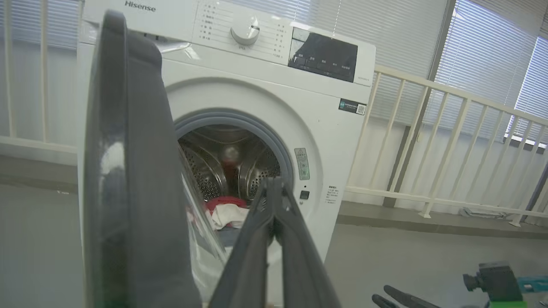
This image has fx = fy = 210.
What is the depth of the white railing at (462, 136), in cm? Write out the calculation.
Physical size ~ 82.8 cm
Opposite edges: (442, 204), (475, 95)
Size in the image = sqrt((475 - 442)**2 + (204 - 95)**2) = 114 px
Distance from the camera = focal length * physical size / size in the image = 210 * 82.8 / 114 = 152.5 cm
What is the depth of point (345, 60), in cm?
43.6
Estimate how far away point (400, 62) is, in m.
1.41
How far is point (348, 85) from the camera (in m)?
0.45
